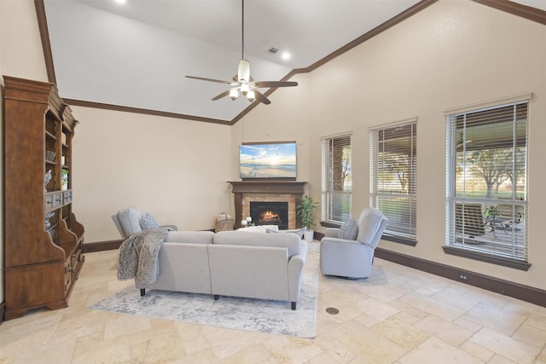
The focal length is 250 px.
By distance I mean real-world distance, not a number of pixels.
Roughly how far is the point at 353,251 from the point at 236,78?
9.97 feet

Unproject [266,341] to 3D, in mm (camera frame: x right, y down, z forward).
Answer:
(-59, 1466, 2328)

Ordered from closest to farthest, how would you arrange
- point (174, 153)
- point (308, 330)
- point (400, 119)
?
point (308, 330) < point (400, 119) < point (174, 153)

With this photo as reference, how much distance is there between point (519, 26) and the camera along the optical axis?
310 cm

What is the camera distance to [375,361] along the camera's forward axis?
206cm

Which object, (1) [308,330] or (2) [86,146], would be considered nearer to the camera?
(1) [308,330]

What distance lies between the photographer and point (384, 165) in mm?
4789

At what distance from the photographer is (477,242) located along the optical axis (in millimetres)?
3592

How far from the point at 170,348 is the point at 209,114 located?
570 cm

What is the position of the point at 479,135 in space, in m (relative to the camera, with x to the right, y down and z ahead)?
(2.87, -0.65, 3.53)

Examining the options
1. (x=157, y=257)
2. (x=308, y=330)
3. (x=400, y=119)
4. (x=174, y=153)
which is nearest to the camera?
(x=308, y=330)

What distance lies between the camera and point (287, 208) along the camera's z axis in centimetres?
654

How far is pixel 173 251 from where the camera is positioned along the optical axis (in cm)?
308

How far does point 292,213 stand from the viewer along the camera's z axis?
644 centimetres

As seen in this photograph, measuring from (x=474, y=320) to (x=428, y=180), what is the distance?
6.72 ft

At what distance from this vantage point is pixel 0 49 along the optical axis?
2695 millimetres

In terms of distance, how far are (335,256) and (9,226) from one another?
154 inches

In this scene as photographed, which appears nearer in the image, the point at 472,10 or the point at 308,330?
the point at 308,330

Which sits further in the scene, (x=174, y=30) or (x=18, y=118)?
(x=174, y=30)

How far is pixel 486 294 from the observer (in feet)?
10.7

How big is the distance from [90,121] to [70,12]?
209cm

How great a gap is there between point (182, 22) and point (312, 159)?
3.91 m

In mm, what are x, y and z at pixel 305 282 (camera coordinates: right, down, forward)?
(474, 1452, 3654)
